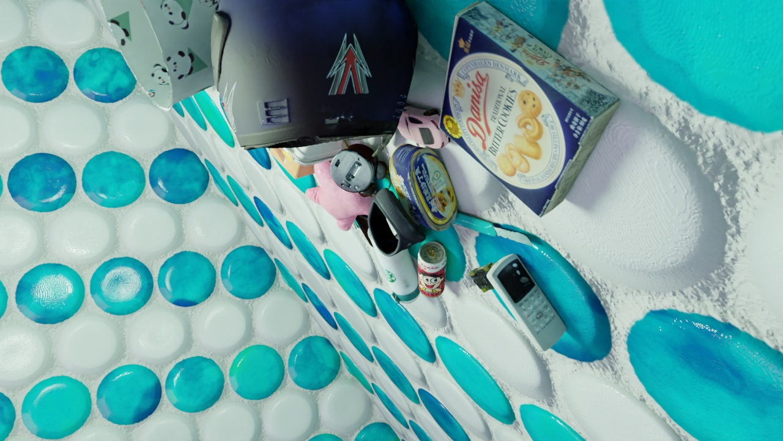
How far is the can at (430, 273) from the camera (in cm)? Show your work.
Opposite edges: (432, 241), (432, 297)
Physical size across the line of sight ≈ 10.9 cm
Size in pixels = 297 − 241 = 56 px
Focal length ≈ 560 px
Depth = focal length × physical size ÷ size in pixels = 560 × 10.9 ÷ 56 = 109.0 cm
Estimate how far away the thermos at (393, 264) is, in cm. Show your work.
Opposite edges: (373, 220), (412, 300)
Physical size across the line of sight ≈ 18.8 cm
Size in pixels = √((412 − 373)² + (300 − 220)²) = 89 px
Depth = focal length × physical size ÷ size in pixels = 560 × 18.8 ÷ 89 = 118.3 cm
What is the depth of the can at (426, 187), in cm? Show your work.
Opposite edges: (402, 144), (443, 230)
Physical size across the line of sight ≈ 14.8 cm
Size in pixels = √((443 − 402)² + (230 − 144)²) = 95 px
Depth = focal length × physical size ÷ size in pixels = 560 × 14.8 ÷ 95 = 87.2 cm
